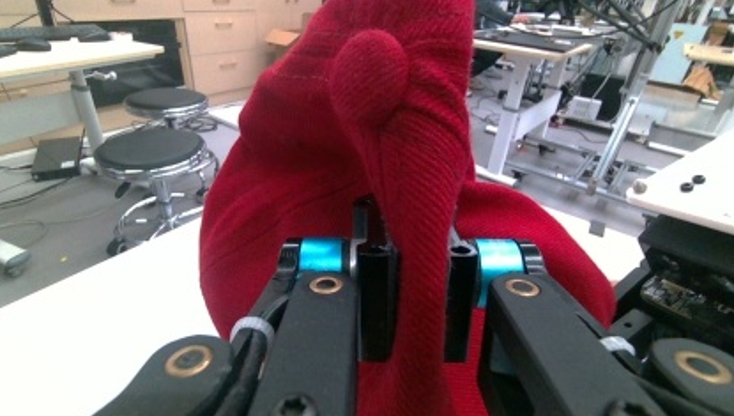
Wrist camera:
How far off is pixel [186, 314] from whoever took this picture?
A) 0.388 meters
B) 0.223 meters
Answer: A)
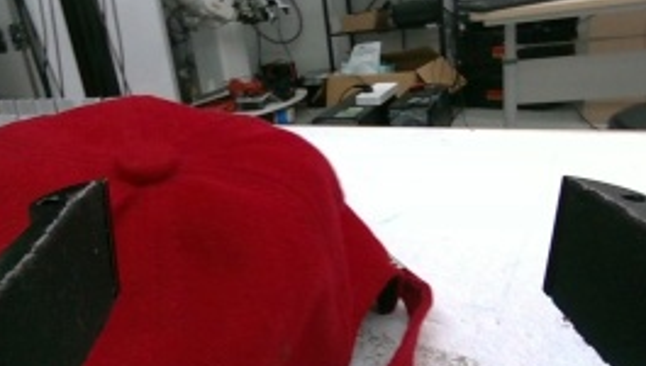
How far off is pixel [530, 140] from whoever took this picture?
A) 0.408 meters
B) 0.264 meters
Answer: A)
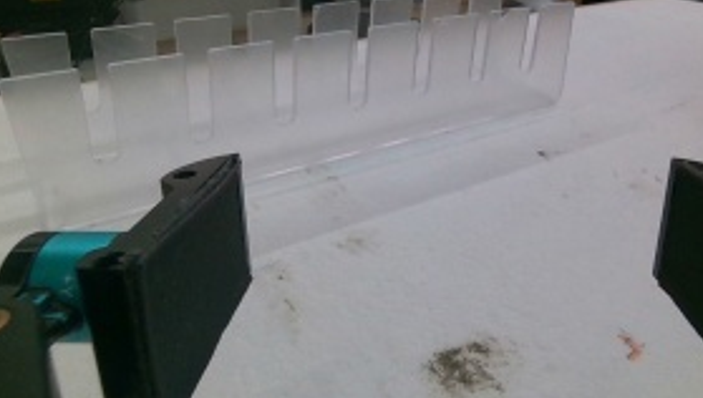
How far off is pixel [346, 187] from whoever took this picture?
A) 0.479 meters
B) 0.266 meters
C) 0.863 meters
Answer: B)
